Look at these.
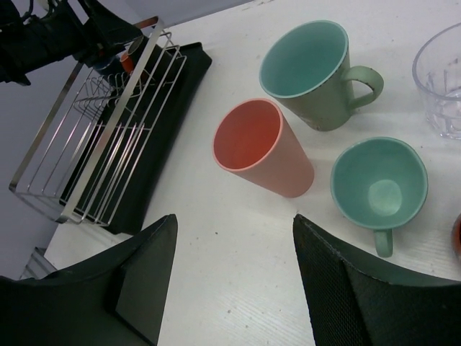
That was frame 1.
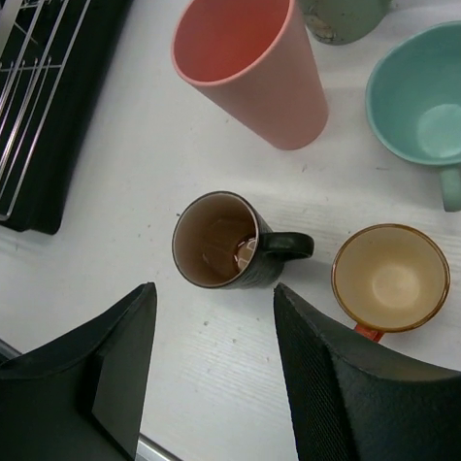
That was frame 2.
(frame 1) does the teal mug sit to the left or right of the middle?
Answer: right
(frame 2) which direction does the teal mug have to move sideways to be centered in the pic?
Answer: left
